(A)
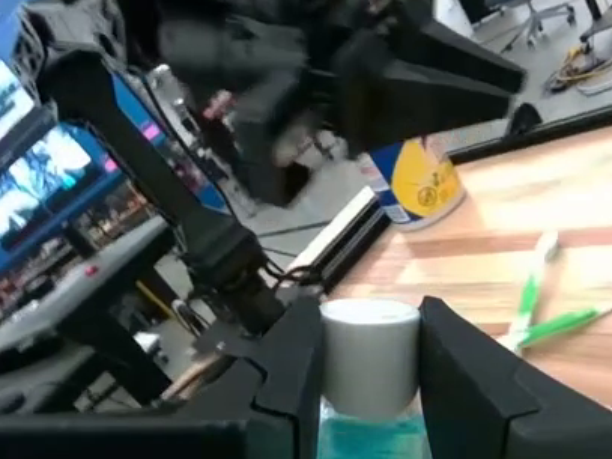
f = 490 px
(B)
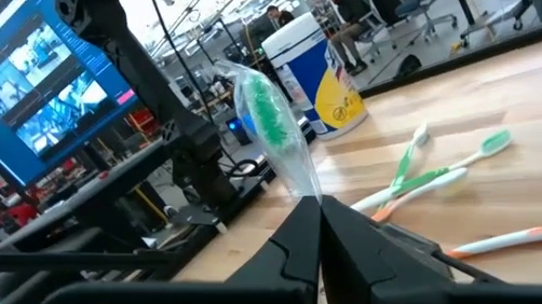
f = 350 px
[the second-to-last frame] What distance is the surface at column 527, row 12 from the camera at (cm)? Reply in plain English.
Depth: 526.5 cm.
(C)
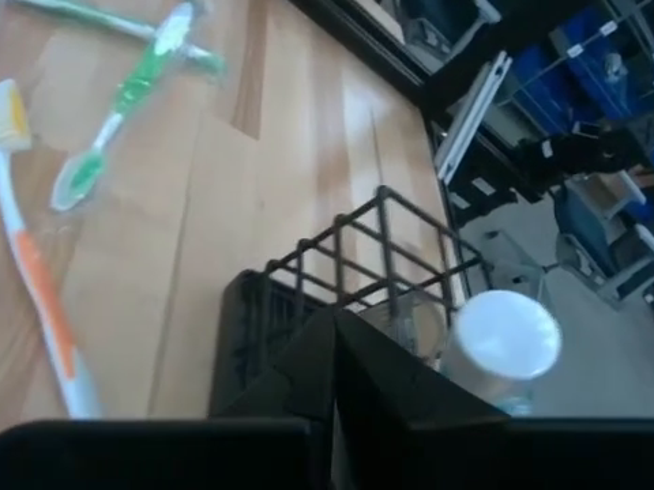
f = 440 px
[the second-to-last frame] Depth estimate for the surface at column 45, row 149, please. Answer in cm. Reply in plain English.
Around 116.6 cm.
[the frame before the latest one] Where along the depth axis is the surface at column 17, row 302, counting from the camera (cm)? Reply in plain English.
72.5 cm or so.
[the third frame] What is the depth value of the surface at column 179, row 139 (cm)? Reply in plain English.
That's 24.7 cm.
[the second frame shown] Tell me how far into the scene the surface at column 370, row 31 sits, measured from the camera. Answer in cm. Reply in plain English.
Approximately 555.7 cm.
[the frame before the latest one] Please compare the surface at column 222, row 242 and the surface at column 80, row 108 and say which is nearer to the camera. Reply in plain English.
The surface at column 222, row 242 is nearer the lens.
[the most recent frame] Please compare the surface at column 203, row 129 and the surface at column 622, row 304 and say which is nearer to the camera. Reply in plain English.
The surface at column 203, row 129 is in front.
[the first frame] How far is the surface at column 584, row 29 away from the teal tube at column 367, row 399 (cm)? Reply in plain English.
Around 478.7 cm, point to point.
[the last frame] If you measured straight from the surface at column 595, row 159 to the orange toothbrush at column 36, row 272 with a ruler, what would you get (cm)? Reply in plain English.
Straight line: 68.2 cm.
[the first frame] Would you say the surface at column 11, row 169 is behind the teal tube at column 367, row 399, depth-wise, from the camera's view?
yes
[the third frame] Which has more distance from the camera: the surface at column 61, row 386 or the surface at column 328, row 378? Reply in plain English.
The surface at column 61, row 386 is more distant.
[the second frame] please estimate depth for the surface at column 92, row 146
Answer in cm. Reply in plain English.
120.1 cm, roughly.
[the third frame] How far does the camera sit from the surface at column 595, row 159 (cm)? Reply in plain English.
Maybe 63.0 cm.
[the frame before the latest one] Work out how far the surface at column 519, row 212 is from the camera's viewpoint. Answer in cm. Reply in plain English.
Around 25.2 cm.
